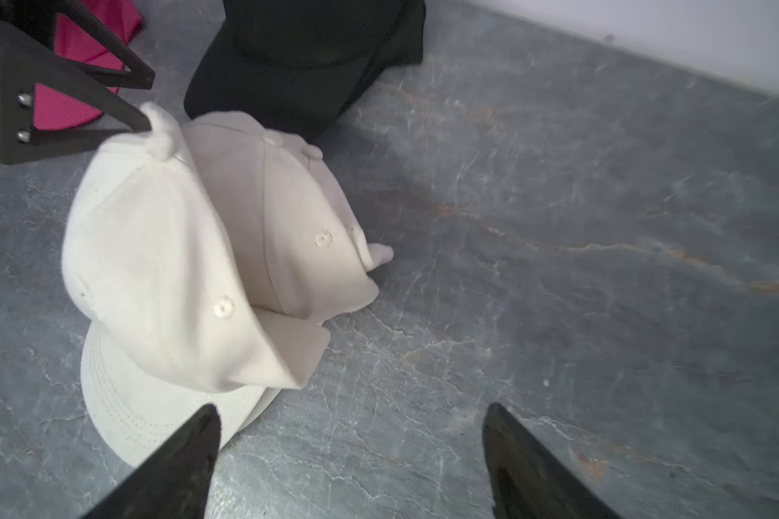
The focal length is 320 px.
[INFO] planar gripper move to the brim at pixel [294, 100] (centimetres; count right and down as positive): -5.0, -7.1
[INFO] the brim at pixel [294, 100] camera depth (centimetres): 28.0
